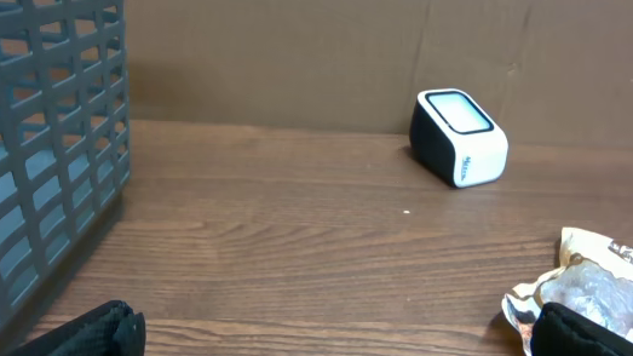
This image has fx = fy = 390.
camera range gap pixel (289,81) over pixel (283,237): 207 mm.
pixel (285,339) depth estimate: 283 mm.
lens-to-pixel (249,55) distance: 574 mm.
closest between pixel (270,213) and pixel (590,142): Pixel (270,213).
